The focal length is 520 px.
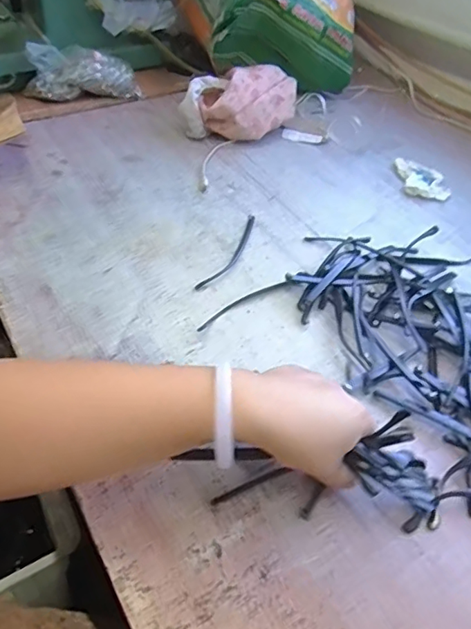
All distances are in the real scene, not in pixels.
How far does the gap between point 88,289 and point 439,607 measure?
1.275ft

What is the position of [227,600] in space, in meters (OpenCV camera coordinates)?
(-0.007, 0.181, 0.362)

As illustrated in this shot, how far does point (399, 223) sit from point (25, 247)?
0.449 m

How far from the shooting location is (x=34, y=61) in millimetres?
751

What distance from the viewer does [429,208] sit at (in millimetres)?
685

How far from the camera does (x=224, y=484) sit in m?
0.410

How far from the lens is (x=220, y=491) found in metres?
0.407

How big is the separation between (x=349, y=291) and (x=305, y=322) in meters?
0.060

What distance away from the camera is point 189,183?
26.51 inches

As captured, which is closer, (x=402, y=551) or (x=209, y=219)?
(x=402, y=551)

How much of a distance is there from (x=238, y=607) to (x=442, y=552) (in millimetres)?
151

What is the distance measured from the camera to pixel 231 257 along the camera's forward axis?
584mm

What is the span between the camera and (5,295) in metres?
0.514

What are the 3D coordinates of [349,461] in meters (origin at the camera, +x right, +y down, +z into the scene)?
(0.078, 0.099, 0.383)

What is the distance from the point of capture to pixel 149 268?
0.561m

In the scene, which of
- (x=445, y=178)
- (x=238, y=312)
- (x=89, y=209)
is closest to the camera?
(x=238, y=312)

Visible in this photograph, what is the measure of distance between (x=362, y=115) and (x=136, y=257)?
478 mm

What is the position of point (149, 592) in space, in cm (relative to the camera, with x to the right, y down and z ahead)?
(-5.7, 17.7, 36.0)

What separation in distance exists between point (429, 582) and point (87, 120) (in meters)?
0.709

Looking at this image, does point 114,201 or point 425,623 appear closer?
point 425,623

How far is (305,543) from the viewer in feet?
1.283

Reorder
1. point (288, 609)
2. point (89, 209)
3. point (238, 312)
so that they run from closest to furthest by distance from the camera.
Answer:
point (288, 609) < point (238, 312) < point (89, 209)

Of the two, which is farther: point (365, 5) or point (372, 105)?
point (365, 5)
